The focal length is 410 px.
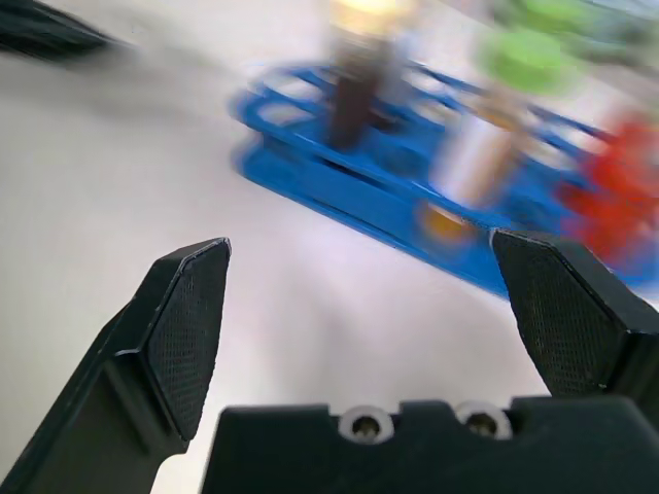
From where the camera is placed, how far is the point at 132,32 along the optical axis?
36.7 centimetres

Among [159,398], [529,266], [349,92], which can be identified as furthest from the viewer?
[349,92]

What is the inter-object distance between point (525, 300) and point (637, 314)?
29 mm

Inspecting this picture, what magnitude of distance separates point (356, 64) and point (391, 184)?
0.059m

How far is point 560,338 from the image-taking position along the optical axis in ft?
0.252

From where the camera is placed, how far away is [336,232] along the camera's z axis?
24.4 centimetres

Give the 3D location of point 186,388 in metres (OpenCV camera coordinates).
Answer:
(-0.026, 0.026, 0.074)

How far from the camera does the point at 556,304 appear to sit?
7.8 centimetres

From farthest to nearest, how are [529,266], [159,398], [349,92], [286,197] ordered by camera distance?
[286,197], [349,92], [529,266], [159,398]

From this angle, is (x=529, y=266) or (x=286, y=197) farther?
(x=286, y=197)

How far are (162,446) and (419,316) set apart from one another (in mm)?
162

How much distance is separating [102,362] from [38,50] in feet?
1.153

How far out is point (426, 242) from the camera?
0.712ft

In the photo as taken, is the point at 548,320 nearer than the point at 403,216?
Yes

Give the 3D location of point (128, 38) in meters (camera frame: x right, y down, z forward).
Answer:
(-0.178, -0.184, 0.358)

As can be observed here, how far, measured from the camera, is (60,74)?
308 mm

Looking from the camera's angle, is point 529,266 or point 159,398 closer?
point 159,398

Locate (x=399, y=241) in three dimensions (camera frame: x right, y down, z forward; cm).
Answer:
(3.9, -0.2, 22.5)

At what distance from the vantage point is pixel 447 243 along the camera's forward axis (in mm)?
213

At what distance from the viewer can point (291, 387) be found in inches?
7.05

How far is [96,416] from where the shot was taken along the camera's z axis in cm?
5.6

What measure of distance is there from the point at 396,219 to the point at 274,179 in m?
0.081

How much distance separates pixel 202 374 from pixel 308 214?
0.573 feet
